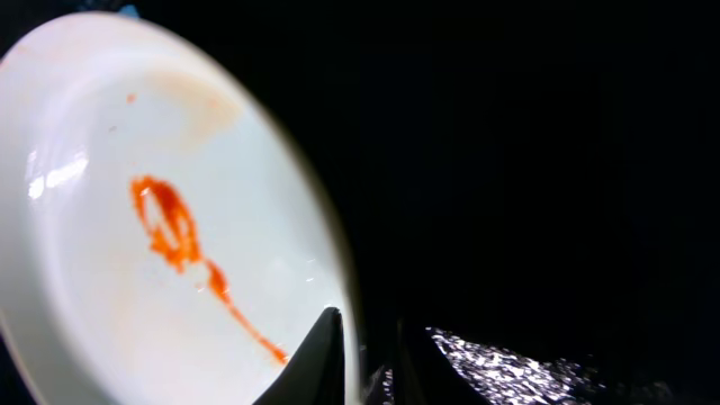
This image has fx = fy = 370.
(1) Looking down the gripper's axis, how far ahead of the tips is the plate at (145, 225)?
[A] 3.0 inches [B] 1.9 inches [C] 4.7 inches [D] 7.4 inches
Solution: B
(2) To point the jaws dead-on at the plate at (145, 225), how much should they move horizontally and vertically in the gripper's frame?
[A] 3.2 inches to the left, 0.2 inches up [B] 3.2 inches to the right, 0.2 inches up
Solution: A
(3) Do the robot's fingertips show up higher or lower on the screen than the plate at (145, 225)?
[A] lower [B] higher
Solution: A
